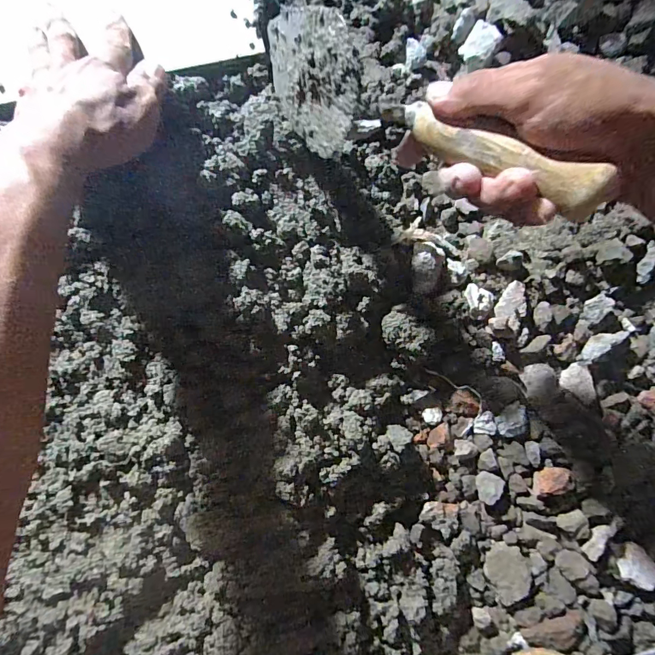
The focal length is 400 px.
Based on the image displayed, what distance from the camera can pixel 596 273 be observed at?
426mm

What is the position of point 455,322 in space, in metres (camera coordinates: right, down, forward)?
(0.133, -0.005, 0.420)

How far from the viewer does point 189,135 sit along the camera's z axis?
0.34 meters

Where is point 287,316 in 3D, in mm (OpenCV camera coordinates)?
(-34, -9, 345)

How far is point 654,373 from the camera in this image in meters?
0.43

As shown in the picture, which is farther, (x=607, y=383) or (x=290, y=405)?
(x=607, y=383)

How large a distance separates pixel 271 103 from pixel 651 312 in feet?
1.45

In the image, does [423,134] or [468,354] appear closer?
[423,134]

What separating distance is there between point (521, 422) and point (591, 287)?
16.5 centimetres

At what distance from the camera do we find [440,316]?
1.366 feet

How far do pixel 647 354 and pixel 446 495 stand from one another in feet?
0.86

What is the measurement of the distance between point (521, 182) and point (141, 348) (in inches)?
12.00

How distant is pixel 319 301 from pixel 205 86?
0.20 metres

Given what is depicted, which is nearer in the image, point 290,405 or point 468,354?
point 290,405

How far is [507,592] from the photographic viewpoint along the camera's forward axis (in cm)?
41.2

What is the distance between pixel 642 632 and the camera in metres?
0.44

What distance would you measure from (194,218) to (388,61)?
0.25 metres

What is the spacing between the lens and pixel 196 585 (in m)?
0.34

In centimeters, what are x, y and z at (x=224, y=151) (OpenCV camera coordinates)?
(-8.8, -15.0, 34.6)

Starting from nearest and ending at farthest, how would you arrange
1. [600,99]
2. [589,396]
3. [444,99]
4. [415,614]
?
[600,99] → [444,99] → [415,614] → [589,396]

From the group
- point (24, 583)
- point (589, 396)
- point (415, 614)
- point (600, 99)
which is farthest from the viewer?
point (589, 396)

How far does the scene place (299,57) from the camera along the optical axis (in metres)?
0.30

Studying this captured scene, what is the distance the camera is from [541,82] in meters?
0.21
